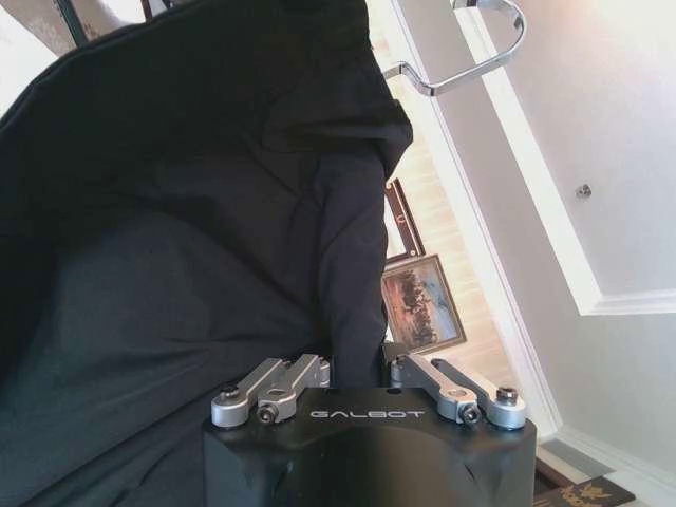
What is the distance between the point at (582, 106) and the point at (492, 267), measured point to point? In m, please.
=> 1.76 m
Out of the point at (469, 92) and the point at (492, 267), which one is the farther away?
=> the point at (492, 267)
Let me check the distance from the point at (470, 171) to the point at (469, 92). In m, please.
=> 0.73 m
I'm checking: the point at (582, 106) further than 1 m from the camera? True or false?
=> true
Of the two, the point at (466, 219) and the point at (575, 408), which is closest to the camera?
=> the point at (575, 408)
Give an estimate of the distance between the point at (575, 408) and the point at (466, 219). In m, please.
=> 1.79 m
